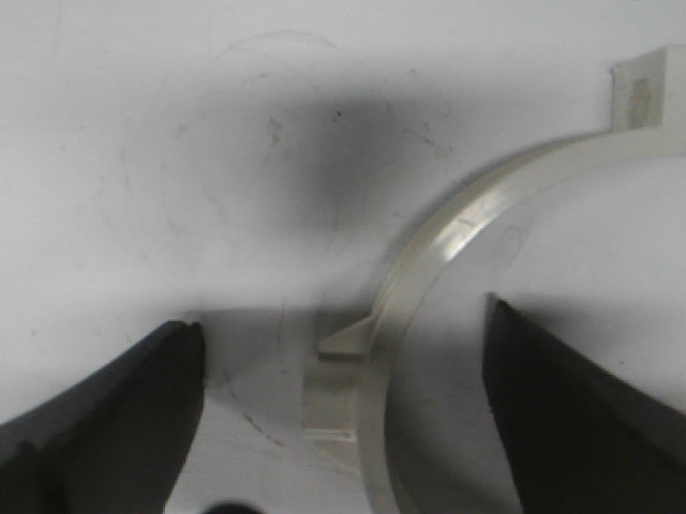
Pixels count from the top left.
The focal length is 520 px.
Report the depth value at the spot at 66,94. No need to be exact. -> roughly 12 cm
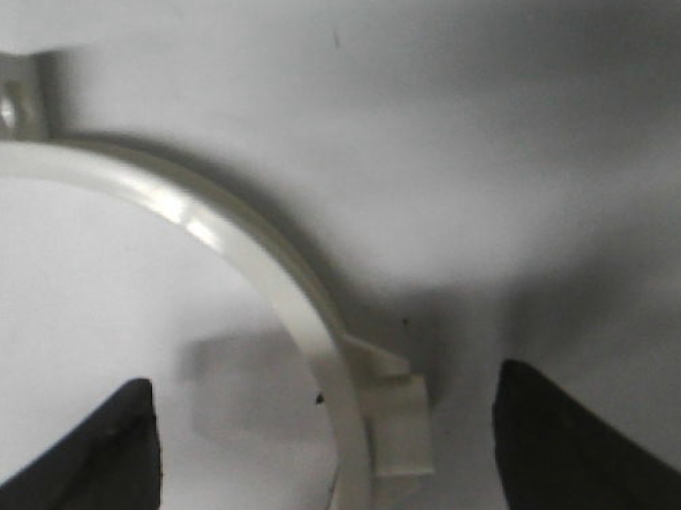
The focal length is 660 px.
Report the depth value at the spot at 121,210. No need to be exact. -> roughly 13 cm
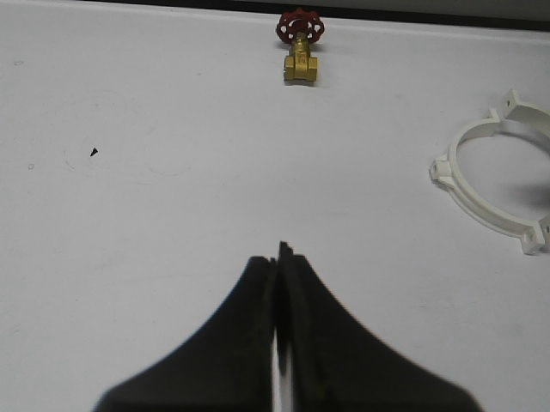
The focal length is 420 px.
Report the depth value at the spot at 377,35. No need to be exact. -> roughly 51 cm
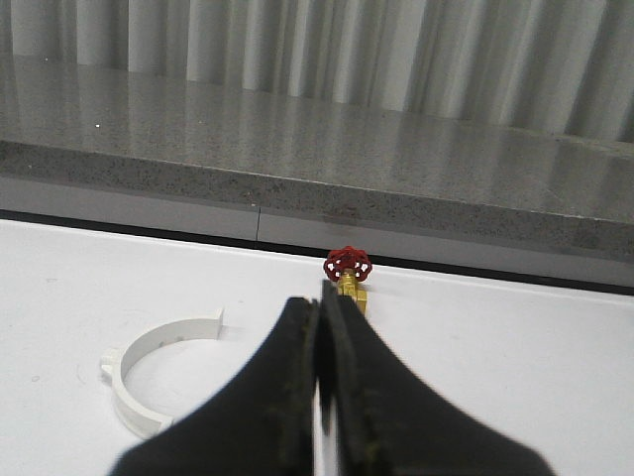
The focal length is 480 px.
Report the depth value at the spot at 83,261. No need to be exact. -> roughly 52 cm
